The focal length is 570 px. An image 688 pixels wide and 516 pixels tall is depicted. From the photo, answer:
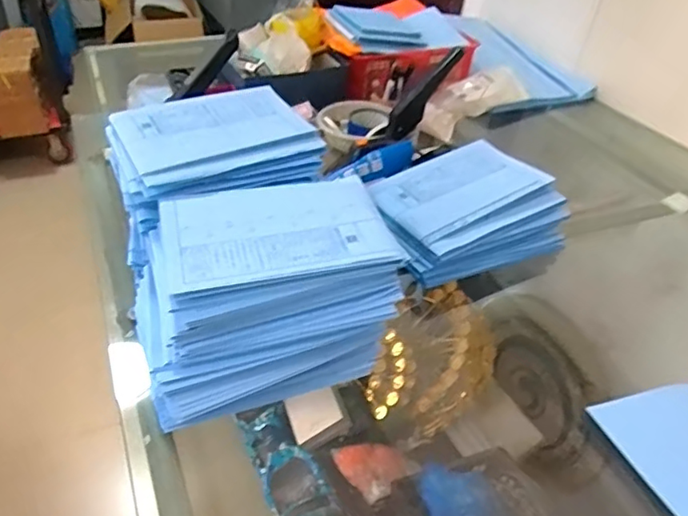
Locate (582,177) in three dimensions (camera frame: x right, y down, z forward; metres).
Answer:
(0.653, -0.220, 1.703)

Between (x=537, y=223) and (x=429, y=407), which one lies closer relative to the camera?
(x=537, y=223)

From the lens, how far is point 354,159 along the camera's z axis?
1215mm

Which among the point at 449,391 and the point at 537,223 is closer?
the point at 537,223

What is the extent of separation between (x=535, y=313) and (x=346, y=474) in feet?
3.27

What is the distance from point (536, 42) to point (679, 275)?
0.96m

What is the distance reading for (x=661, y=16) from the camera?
1.52 meters

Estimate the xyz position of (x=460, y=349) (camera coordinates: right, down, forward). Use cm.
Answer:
(32.2, 26.0, 164.9)

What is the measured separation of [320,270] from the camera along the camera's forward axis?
712mm

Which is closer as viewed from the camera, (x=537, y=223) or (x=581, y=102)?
(x=537, y=223)

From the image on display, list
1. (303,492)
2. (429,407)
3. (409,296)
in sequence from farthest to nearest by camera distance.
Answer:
(409,296), (429,407), (303,492)

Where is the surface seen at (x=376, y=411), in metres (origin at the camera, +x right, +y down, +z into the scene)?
(0.089, 0.442, 1.629)

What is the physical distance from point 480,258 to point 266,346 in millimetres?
451

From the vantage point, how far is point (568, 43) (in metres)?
2.04

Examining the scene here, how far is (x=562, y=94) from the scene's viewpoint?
1674 mm

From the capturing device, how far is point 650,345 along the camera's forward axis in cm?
167.3

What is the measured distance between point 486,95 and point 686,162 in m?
0.52

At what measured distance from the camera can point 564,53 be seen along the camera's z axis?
2064mm

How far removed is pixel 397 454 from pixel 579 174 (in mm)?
943

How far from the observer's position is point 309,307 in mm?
719

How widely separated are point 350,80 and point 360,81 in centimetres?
2.7

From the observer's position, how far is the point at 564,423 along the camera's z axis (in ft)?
7.10

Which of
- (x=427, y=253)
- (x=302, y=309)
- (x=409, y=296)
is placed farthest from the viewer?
(x=409, y=296)
